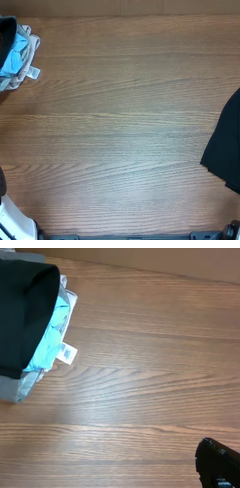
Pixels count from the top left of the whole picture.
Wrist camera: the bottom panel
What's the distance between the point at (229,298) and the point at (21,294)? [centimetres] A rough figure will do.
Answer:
53 cm
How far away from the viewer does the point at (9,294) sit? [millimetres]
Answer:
310 mm
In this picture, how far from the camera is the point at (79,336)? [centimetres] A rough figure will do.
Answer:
47 cm
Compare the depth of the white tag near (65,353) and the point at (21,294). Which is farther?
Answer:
the white tag near (65,353)
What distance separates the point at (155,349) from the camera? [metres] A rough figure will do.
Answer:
0.52 m
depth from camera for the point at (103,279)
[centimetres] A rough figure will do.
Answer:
51 cm
